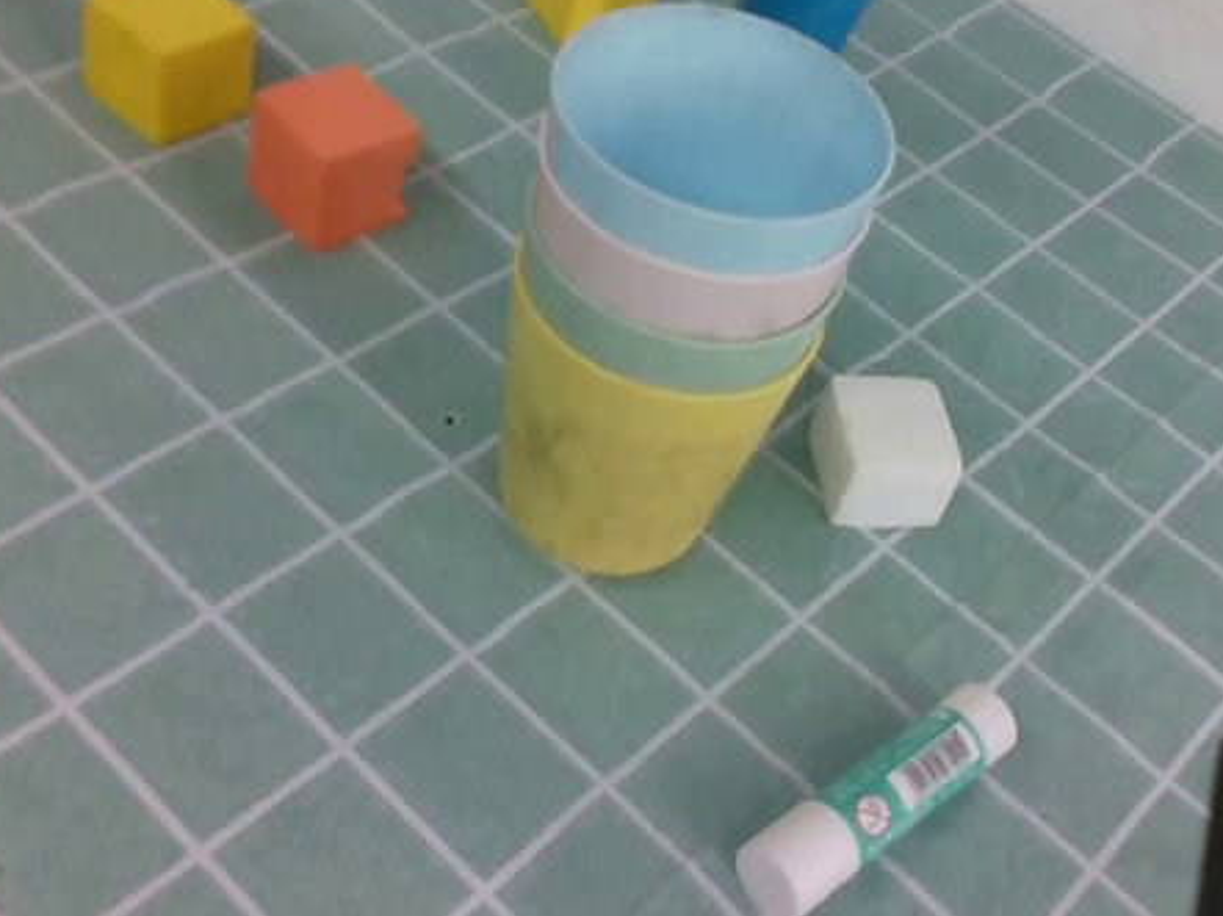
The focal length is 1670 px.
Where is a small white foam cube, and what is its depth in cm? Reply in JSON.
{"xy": [889, 449], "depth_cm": 49.8}
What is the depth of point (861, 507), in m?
0.508
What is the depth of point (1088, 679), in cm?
49.5
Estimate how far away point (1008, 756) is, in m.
0.471
